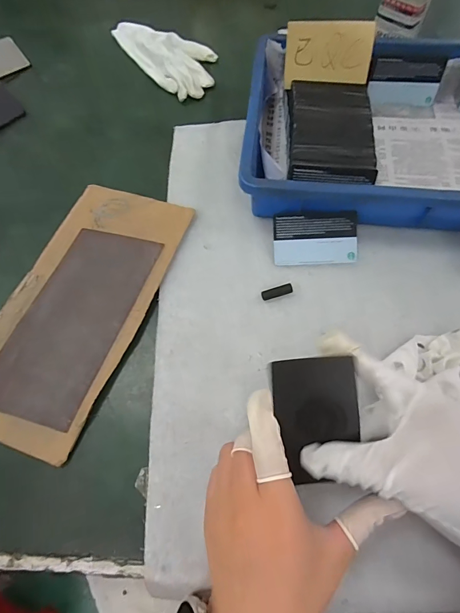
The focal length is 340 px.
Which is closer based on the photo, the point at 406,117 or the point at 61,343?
the point at 61,343

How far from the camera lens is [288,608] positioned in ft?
0.60

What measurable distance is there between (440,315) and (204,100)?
15.75 inches

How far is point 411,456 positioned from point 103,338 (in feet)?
0.87

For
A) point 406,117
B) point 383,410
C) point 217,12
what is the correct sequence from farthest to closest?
1. point 217,12
2. point 406,117
3. point 383,410

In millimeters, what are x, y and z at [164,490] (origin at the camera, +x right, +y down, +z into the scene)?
(-52, 147, 274)

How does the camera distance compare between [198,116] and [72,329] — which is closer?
[72,329]

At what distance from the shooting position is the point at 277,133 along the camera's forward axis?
428mm

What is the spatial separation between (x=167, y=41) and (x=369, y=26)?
11.19 inches

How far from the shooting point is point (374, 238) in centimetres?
36.0

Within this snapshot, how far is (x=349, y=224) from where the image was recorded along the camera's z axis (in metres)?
0.35

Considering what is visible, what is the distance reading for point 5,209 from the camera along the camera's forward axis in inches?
15.83

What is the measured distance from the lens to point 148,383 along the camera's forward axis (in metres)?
0.31

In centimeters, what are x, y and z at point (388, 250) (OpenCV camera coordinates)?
(16.5, -5.8, 35.5)

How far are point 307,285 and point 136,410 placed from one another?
0.20 meters

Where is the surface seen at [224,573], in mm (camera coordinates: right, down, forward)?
(-3, 158, 202)

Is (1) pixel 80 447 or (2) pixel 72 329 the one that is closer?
(1) pixel 80 447

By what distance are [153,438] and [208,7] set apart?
25.99 inches

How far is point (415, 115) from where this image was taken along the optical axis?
43.5 cm

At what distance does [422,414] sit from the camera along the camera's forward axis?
0.21 metres

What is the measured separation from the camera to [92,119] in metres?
0.46

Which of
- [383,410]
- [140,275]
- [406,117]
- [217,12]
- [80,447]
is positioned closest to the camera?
[383,410]

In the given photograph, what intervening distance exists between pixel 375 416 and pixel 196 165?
13.24 inches
